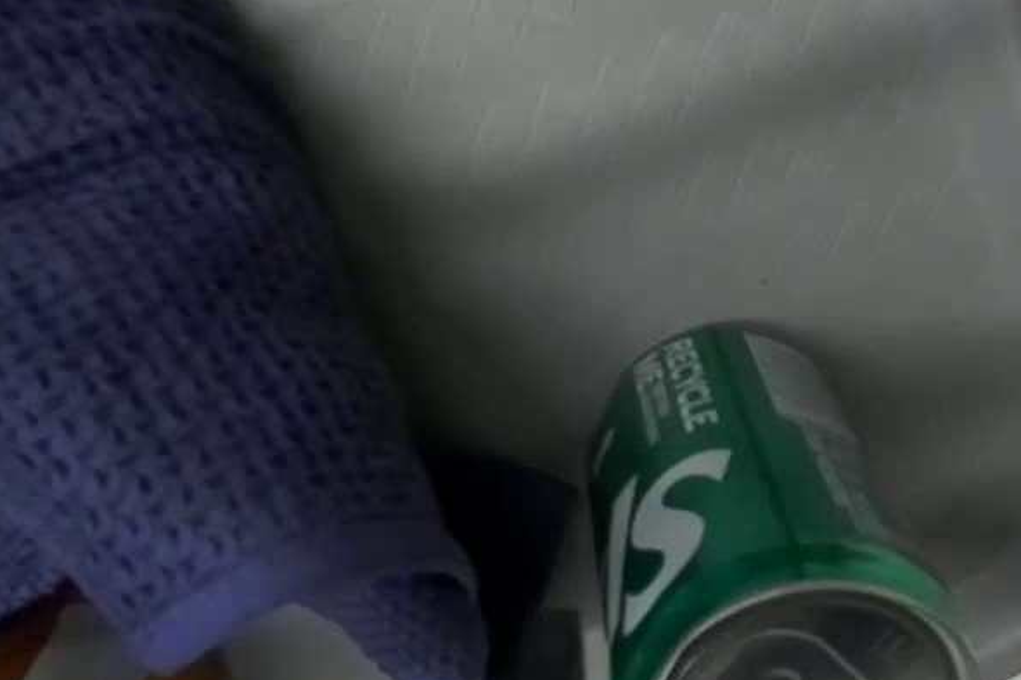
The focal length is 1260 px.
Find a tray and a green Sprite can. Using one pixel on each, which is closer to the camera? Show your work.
Tray: at (679, 111), depth: about 24.7 cm
Green Sprite can: at (793, 665), depth: about 18.6 cm
Depths: 18.6 < 24.7
Closer: green Sprite can
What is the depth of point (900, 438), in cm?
28.6
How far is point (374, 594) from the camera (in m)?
0.19
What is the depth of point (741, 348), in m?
0.25
